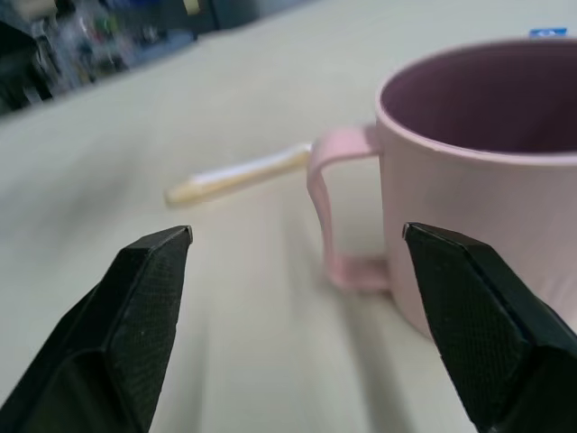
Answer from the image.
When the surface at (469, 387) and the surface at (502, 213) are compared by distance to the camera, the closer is the surface at (469, 387).
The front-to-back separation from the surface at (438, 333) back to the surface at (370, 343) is 76 mm.
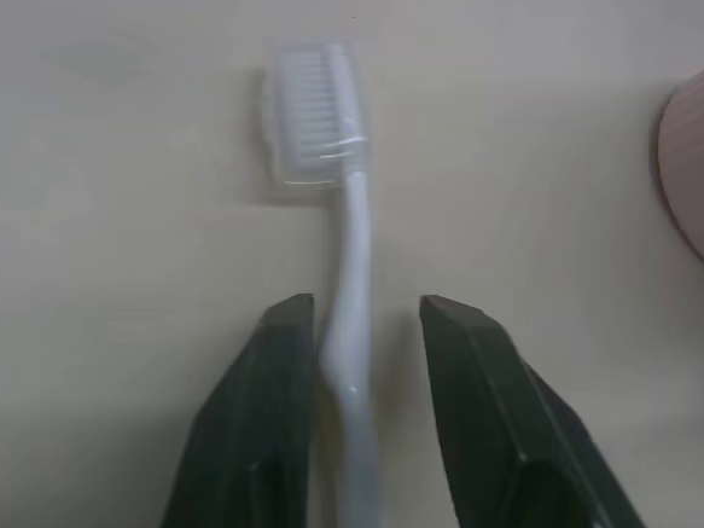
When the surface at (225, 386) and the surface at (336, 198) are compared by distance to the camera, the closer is the surface at (225, 386).
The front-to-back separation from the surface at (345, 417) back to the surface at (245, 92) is 28 mm.
